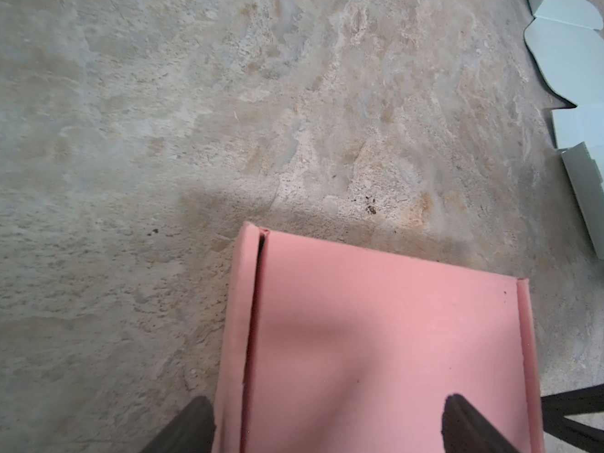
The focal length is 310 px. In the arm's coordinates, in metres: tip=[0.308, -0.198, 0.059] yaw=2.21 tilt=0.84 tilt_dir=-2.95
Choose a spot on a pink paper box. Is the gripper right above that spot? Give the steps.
Pink paper box: at (359, 333)
Spot straight below the gripper: (310, 405)
Error right in the image ~ 0.021 m
Error up in the image ~ 0.021 m
Image right, in the arm's axes = (cos(yaw), sin(yaw)) = (cos(2.21), sin(2.21)) = (-0.597, 0.803)
Image up, in the arm's axes = (-sin(yaw), cos(yaw)) = (-0.803, -0.597)
Move = error right * image right + error up * image up = 0.021 * (-0.597, 0.803) + 0.021 * (-0.803, -0.597) = (-0.029, 0.004) m
New position = tip + move = (0.308, -0.198) + (-0.029, 0.004) = (0.279, -0.194) m
Length of the move = sqrt((-0.029)**2 + 0.004**2) = 0.029 m
Lined up (within 0.02 m)? 0.029 >= 0.02, so no
